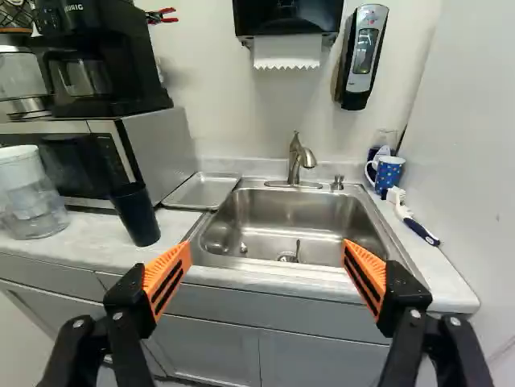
Which of the image's two halves, right or left, should you print if you want the dark cup out of the print? Answer: right
If this photo were mirrored horizontally, which would appear on the left, the mug or the dark cup? Answer: the mug
Dragging both straight at the camera, does the mug reach it before the dark cup? Answer: no
